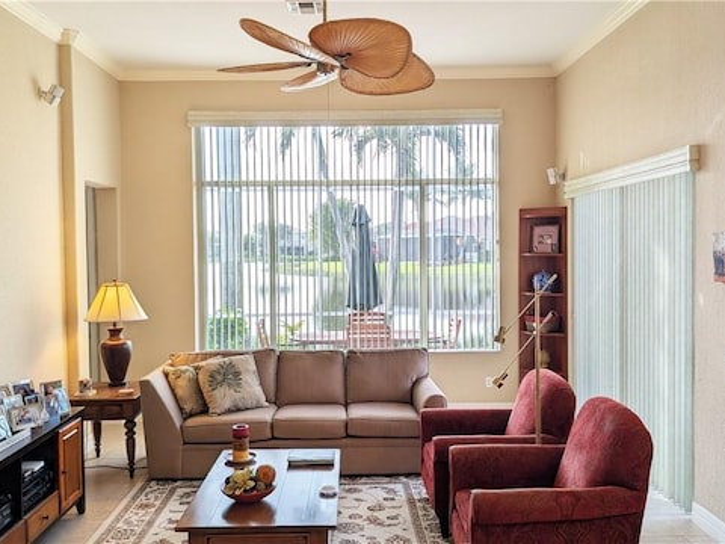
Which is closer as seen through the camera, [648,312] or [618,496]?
[618,496]

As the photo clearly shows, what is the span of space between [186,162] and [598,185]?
3.74m

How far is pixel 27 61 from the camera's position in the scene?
443 cm

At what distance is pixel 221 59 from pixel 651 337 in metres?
4.23

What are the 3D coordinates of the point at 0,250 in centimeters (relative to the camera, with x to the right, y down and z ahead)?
(-225, -14, 401)

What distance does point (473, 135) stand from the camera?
6315 millimetres

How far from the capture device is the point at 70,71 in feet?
16.4

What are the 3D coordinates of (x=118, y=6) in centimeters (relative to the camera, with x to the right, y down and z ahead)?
(-171, -185, 452)

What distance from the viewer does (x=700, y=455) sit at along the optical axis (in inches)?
146

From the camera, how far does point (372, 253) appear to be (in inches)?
249

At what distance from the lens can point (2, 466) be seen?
3082 mm

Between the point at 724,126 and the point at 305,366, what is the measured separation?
3256 mm

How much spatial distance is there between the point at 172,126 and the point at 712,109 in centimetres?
460

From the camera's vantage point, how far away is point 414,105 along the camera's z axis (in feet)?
20.4

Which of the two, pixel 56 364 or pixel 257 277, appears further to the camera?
pixel 257 277

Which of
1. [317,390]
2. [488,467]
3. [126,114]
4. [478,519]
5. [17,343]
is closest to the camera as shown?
[478,519]

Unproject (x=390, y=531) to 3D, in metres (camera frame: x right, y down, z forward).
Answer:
(0.16, 1.47, 3.68)

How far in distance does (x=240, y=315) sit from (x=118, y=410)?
1977 mm

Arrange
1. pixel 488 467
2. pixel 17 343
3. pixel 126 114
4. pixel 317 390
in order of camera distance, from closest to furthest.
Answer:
pixel 488 467, pixel 17 343, pixel 317 390, pixel 126 114

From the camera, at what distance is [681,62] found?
387cm

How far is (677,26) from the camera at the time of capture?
392cm

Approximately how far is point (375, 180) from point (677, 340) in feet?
10.6

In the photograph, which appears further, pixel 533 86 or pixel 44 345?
pixel 533 86
